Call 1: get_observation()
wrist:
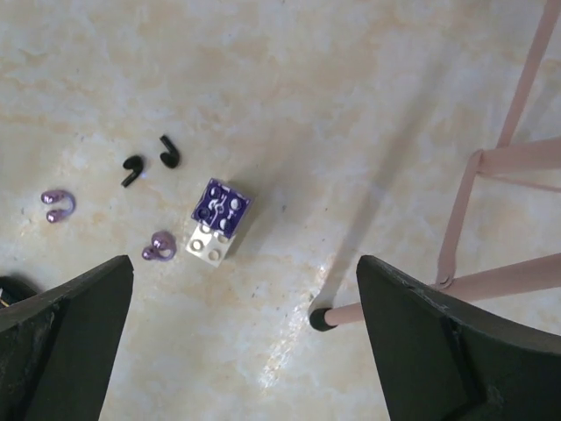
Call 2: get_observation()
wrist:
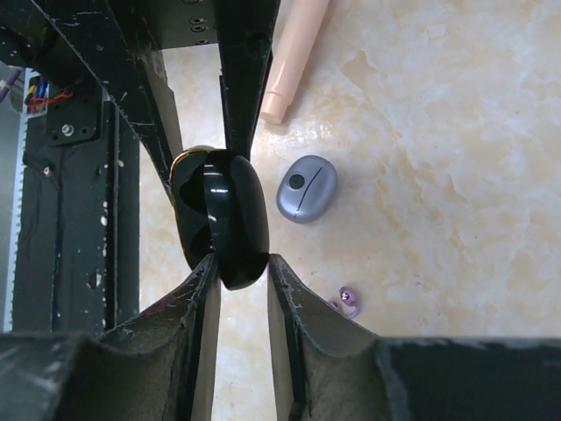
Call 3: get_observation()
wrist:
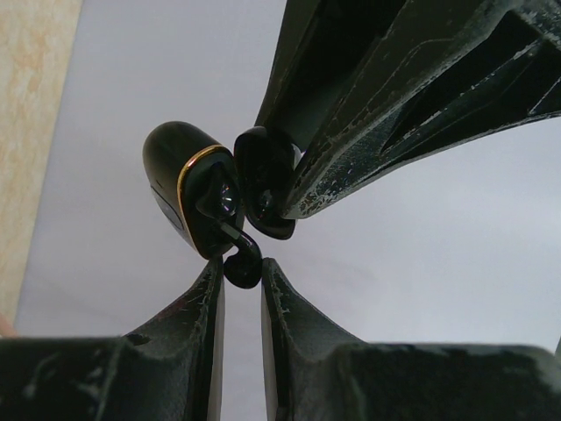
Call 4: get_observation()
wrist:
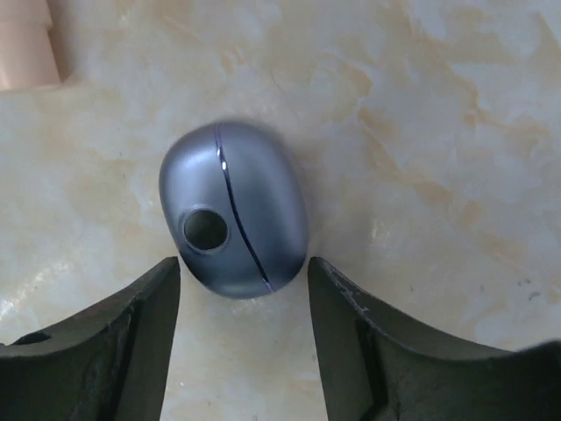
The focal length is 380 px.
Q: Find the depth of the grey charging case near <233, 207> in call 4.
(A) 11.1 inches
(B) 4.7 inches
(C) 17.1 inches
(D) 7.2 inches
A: (B)
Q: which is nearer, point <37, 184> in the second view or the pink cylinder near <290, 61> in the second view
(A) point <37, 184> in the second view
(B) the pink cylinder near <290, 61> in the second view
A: (B)
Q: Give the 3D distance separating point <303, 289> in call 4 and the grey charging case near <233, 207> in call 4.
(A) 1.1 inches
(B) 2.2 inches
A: (B)
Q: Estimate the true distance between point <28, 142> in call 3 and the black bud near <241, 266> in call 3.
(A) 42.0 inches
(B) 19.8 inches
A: (B)
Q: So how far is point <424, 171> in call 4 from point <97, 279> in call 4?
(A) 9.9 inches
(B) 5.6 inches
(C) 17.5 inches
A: (B)
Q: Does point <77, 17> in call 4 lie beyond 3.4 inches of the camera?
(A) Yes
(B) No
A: (A)
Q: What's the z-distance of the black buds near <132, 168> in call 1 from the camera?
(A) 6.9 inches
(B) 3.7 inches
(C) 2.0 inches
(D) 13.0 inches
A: (D)
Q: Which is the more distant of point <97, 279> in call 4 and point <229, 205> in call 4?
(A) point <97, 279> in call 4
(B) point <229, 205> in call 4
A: (A)
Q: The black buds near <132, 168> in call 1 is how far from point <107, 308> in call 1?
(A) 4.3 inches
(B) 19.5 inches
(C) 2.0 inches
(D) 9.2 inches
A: (D)
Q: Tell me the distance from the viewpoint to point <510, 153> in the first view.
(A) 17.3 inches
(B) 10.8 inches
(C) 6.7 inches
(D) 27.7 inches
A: (B)
